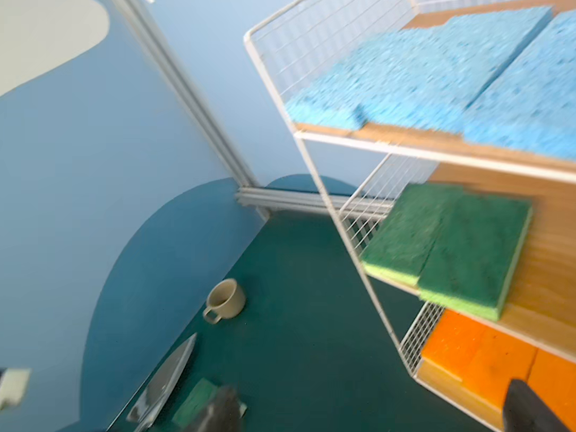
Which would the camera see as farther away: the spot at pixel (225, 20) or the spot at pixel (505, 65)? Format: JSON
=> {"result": "spot at pixel (225, 20)"}
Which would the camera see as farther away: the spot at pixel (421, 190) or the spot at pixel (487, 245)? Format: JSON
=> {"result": "spot at pixel (421, 190)"}
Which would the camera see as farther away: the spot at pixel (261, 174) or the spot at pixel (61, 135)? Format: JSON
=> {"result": "spot at pixel (261, 174)"}
